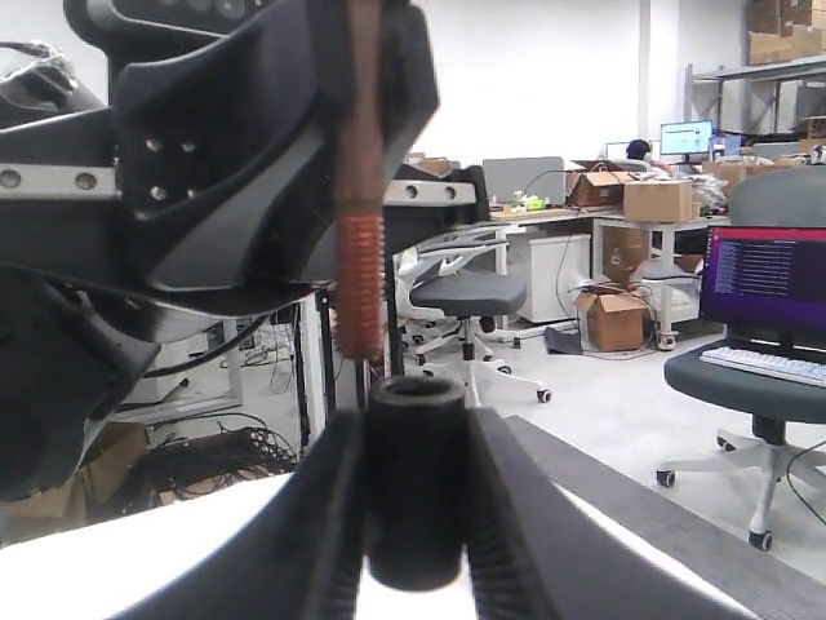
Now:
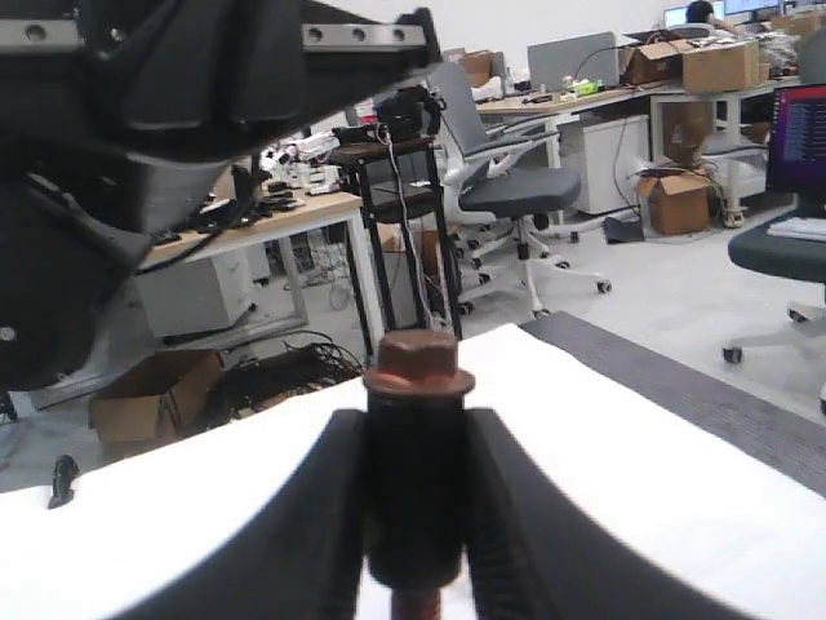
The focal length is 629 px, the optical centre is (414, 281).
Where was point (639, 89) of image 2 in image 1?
[583, 211]
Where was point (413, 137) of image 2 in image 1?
hidden
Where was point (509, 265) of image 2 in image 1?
[452, 364]
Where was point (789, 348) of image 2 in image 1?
[718, 475]
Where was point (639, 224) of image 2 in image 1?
[578, 337]
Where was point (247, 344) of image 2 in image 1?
[174, 421]
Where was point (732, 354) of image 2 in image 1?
[665, 477]
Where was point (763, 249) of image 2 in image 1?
[696, 375]
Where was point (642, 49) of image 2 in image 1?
[587, 175]
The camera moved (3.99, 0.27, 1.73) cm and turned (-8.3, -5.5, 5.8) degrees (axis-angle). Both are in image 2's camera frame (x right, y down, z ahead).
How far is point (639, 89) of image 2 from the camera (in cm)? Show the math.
Match in image 1: (583, 211)
Lens distortion: small
With the camera's turn undone = (583, 211) rotated by (8.3, 5.5, -5.8) degrees = (642, 92)
Disparity in x = 642 - 639 = 3 px, too small to triangulate
Depth by eye: about 341.1 cm
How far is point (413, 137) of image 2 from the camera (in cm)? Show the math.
Match in image 1: hidden, so can't triangulate
Depth by eye: about 210.3 cm
